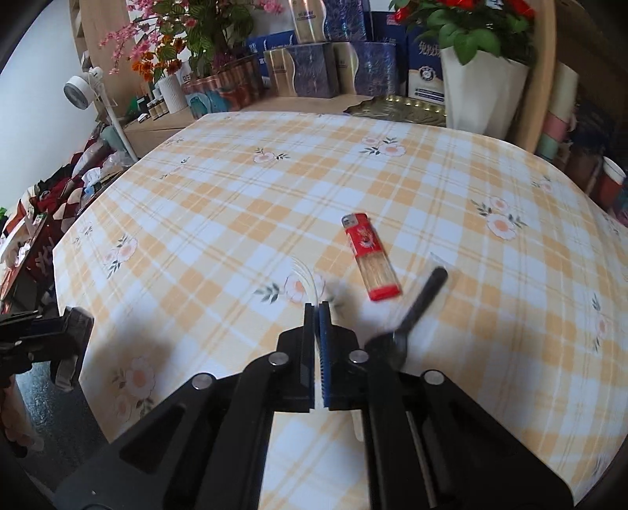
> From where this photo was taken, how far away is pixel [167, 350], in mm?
Around 158 millimetres.
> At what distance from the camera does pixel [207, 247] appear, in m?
The depth is 0.223 metres.
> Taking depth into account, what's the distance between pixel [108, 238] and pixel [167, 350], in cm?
Close to 24.0 centimetres.
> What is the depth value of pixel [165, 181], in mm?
Maybe 331 millimetres.
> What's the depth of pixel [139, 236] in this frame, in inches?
About 10.0 inches.
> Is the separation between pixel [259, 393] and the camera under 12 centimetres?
Yes
